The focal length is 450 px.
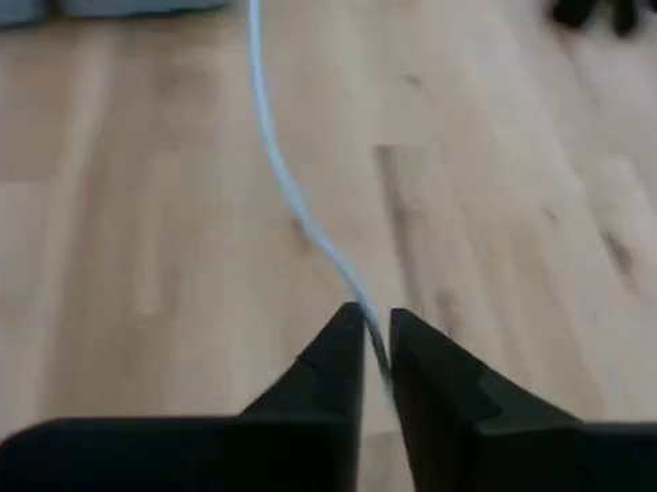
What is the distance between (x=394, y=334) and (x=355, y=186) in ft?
0.574

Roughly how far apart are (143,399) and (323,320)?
8.8 centimetres

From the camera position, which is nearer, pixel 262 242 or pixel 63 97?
pixel 262 242

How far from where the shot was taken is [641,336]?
23.5 centimetres

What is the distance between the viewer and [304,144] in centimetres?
26.9

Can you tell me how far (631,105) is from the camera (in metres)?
0.319

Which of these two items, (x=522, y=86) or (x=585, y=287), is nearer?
(x=585, y=287)

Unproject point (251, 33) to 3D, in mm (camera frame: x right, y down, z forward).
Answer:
(-53, -145, 302)

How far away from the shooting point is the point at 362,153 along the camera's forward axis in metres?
0.271

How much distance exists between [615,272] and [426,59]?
0.620 ft

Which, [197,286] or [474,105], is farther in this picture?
[474,105]

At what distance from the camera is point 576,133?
29.9cm

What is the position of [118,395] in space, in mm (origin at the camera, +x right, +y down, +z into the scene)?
(-92, 66, 193)

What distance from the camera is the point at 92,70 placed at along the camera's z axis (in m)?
0.278

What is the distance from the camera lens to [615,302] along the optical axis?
0.242 meters

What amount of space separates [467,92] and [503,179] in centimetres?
7.4

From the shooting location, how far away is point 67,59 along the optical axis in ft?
0.916
